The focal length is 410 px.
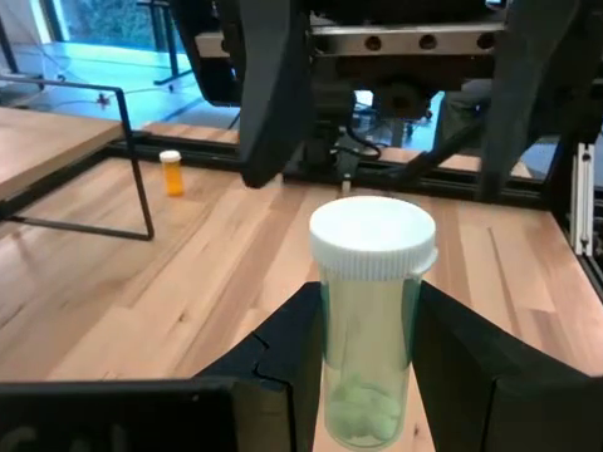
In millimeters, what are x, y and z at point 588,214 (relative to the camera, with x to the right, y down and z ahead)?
(374, -16, 505)

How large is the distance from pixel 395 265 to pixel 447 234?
487mm

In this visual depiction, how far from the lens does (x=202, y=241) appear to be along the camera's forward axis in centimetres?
50.6

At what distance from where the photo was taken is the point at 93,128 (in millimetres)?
411

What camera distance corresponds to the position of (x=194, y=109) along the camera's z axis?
3.47m

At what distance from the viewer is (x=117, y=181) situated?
0.64m

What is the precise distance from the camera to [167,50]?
4.31m

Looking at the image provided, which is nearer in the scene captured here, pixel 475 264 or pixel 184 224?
pixel 475 264

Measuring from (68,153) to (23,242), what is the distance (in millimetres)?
200

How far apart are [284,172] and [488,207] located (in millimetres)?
313

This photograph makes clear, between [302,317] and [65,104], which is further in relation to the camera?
[65,104]

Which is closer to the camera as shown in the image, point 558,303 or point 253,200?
point 558,303

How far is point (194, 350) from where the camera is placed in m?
0.36

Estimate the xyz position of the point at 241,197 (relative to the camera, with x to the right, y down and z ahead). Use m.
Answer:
(-0.086, -0.041, 0.603)

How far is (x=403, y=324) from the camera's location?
0.09m

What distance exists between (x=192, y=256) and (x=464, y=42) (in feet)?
1.30

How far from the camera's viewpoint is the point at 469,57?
0.488ft

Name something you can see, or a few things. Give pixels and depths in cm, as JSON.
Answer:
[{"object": "pale green medicine bottle", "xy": [367, 329], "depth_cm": 8.6}]
